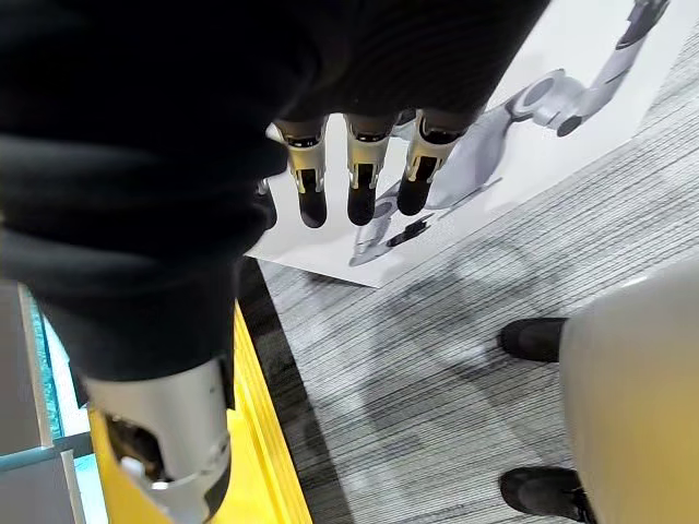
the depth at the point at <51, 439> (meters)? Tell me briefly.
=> In this image, the depth of the point at <51, 439> is roughly 0.823 m.
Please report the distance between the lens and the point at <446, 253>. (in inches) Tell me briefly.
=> In camera coordinates, the point at <446, 253> has a depth of 22.3 in.
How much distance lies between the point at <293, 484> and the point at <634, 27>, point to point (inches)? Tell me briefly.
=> Straight-line distance, the point at <293, 484> to the point at <634, 27>: 25.4 in.
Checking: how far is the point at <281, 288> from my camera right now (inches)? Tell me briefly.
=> The point at <281, 288> appears at a camera distance of 28.9 in.
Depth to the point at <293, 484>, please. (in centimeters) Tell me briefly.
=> Measured from the camera, the point at <293, 484> is 49.7 cm away.
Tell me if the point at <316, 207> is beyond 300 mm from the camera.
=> Nope
